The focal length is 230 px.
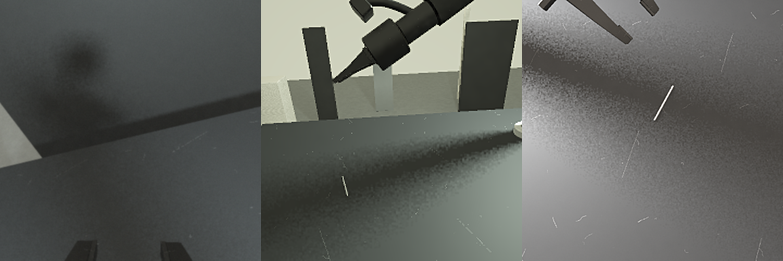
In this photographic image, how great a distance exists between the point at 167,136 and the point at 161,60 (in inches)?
8.95

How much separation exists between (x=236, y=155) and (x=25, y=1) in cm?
52.1

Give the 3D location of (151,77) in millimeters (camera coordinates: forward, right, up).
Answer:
(630, 57, 142)

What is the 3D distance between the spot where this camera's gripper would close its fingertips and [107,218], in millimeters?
281

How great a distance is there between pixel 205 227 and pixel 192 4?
45.5 cm

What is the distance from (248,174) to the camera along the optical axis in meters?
0.369

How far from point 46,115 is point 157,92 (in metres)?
0.334

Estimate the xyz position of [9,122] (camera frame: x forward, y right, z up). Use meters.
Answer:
(2.591, -1.371, 0.087)

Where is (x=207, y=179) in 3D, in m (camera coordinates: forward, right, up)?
(0.380, 0.124, -0.078)

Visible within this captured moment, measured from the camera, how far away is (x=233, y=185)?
36.2 centimetres

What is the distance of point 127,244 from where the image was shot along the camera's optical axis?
0.334 meters

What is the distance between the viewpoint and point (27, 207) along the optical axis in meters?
0.430

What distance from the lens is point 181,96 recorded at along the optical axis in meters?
0.675

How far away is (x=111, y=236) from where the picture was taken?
34.9 centimetres

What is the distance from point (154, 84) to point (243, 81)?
24.7 centimetres

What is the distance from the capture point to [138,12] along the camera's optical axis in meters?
0.521

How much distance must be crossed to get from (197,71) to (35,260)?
1.817ft

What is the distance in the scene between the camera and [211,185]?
37.0cm

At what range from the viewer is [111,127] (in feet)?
2.406
